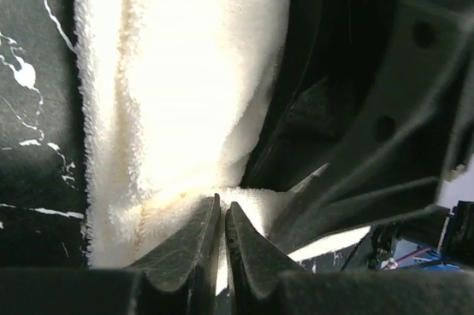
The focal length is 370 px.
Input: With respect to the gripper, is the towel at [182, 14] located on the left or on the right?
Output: left
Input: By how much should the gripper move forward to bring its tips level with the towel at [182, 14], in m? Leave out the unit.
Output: 0.04
